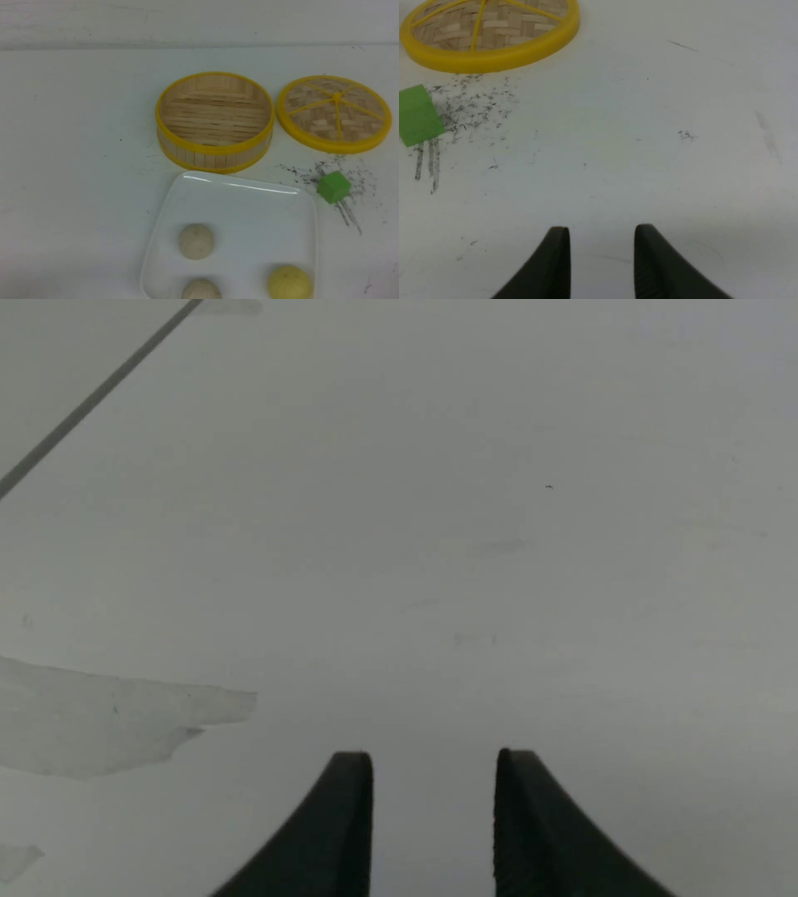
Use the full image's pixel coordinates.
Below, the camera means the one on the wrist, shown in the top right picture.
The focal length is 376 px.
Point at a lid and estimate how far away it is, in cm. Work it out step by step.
Location: (490, 37)
Edges: (399, 36), (574, 36)
Size in pixels = 574 - 399 = 175 px
Actual size ≈ 20.3 cm
Distance from the camera = focal length * actual size / size in pixels = 376 * 20.3 / 175 = 43.6 cm
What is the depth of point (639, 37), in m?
0.43
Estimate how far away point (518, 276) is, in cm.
8.6
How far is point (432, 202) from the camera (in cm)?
27.9
